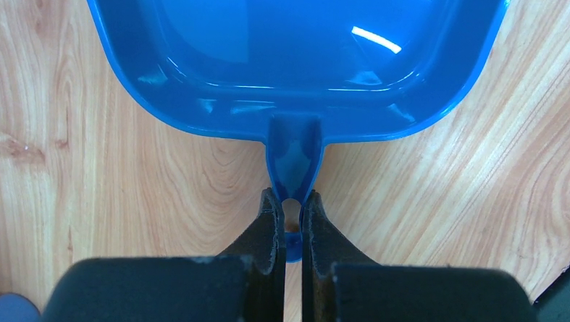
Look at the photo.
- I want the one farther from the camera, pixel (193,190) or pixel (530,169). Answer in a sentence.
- Pixel (193,190), it's more distant.
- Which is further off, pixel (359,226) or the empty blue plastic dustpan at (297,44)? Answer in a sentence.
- Pixel (359,226) is further.
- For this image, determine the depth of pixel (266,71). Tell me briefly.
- Estimated at 0.131 meters.
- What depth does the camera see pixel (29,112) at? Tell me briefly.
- About 0.175 meters.
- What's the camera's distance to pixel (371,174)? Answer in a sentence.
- It's about 0.141 meters away.
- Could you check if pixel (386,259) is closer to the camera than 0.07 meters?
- no
